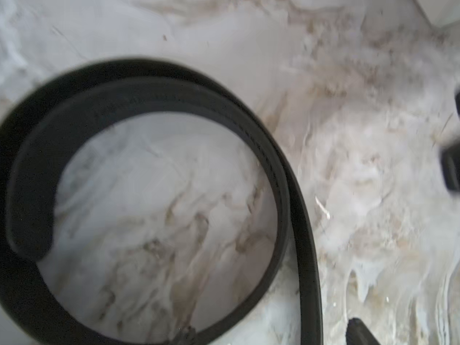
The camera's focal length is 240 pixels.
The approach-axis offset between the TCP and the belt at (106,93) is 105 millimeters.
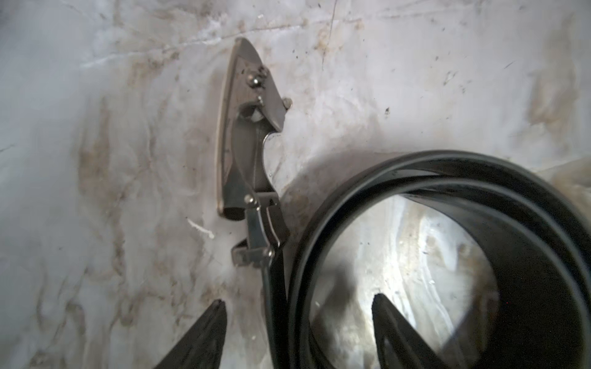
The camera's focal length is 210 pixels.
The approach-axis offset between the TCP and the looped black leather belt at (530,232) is 7 millimeters.
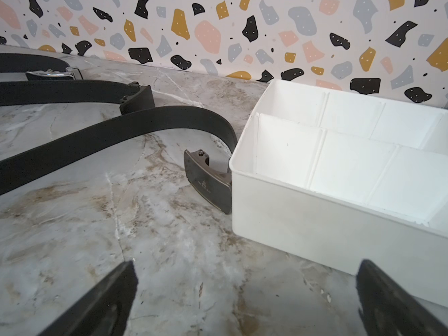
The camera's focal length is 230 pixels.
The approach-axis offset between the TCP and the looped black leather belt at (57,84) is 287 millimeters.
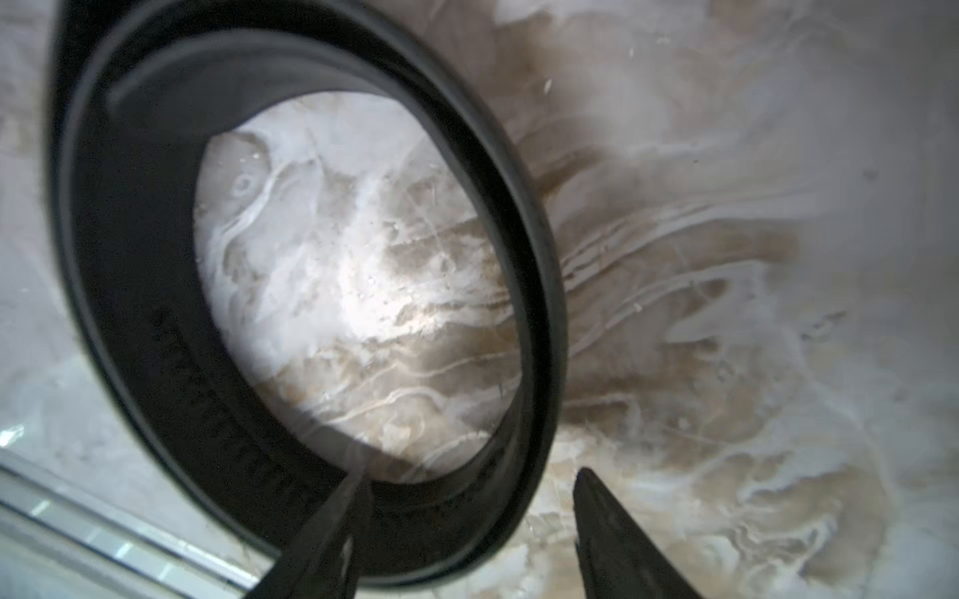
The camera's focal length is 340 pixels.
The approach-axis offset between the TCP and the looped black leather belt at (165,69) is 24 millimeters.
